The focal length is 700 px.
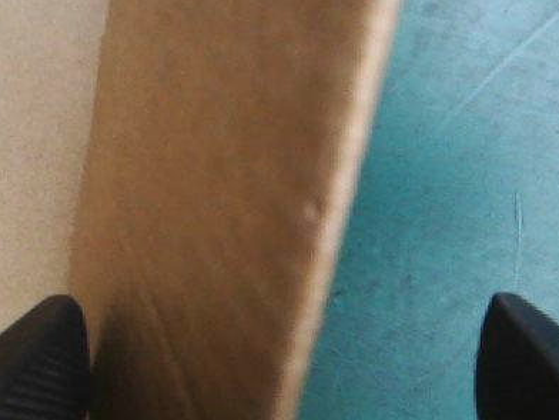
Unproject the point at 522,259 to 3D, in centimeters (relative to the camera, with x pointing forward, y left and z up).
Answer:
(17.0, -5.8, -1.2)

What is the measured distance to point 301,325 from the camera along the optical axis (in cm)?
8.0

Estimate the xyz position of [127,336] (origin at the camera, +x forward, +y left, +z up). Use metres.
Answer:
(0.125, 0.027, -0.022)

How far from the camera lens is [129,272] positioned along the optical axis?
12.7 cm

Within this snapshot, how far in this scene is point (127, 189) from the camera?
13.2cm

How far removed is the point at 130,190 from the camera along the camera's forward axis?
130mm

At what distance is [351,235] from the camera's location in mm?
172

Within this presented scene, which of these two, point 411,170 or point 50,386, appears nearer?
point 50,386

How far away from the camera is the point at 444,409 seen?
0.598 ft

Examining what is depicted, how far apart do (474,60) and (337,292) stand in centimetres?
6.4

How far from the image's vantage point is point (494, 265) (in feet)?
0.561

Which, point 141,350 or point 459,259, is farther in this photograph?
point 459,259

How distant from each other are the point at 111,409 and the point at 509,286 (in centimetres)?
9.7

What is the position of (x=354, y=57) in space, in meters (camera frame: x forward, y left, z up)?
(0.073, -0.008, 0.016)

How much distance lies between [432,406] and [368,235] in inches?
1.86

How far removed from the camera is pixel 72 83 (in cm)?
16.6

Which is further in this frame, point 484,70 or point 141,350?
point 484,70

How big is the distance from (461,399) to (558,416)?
90mm

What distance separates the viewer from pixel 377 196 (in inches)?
6.66

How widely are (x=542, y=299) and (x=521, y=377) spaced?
72 mm
